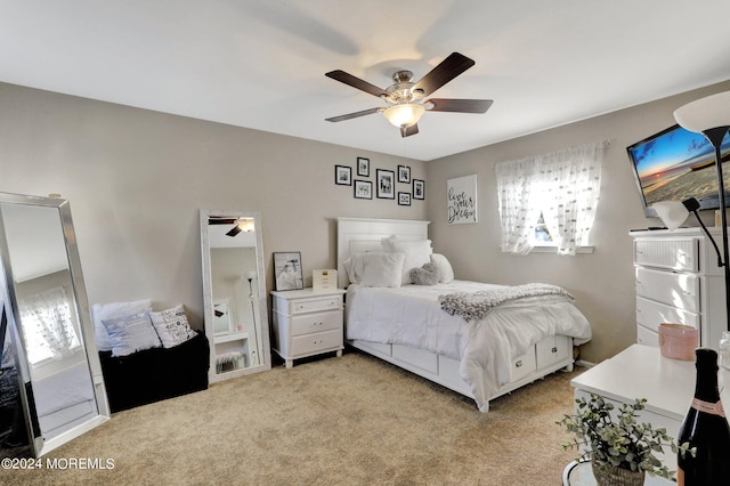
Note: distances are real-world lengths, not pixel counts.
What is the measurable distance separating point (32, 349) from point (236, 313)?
1486mm

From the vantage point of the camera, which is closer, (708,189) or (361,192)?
(708,189)

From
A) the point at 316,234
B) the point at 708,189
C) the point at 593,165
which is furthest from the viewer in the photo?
the point at 316,234

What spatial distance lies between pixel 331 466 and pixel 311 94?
8.65 feet

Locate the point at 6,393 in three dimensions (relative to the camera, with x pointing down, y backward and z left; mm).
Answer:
(917, -2090, 2193)

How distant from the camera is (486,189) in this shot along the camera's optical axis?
435 cm

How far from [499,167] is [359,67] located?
244cm

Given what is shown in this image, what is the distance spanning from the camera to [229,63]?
2318mm

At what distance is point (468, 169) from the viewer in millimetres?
4570

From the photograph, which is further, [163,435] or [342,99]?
[342,99]

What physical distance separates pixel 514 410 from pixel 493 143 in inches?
120

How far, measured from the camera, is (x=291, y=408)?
2.59 m

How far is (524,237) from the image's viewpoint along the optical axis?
12.8 feet

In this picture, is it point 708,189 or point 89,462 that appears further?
point 708,189

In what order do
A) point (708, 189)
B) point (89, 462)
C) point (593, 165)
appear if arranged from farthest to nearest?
point (593, 165) > point (708, 189) > point (89, 462)

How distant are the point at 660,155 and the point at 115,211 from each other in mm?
4583

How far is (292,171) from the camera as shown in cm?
394

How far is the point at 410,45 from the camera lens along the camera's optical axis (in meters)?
2.12

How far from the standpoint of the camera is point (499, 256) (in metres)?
4.20

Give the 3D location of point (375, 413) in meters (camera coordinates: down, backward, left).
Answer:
(1.25, -2.50, -0.08)

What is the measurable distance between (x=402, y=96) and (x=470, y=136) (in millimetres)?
1848

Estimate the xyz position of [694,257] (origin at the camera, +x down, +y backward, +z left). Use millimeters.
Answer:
(89, -2123, -2043)

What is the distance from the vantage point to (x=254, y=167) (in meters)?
3.69
